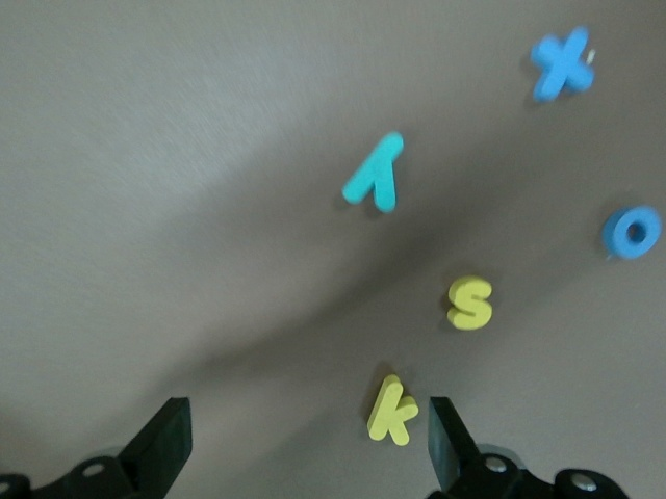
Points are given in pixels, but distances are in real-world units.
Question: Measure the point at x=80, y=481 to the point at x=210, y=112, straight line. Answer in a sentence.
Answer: The segment joining the point at x=80, y=481 and the point at x=210, y=112 has a length of 13.4 cm.

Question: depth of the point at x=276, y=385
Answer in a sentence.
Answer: The image puts the point at x=276, y=385 at a depth of 19.6 cm.

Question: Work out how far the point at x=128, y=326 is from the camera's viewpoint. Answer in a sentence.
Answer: In camera coordinates, the point at x=128, y=326 has a depth of 18.2 cm.

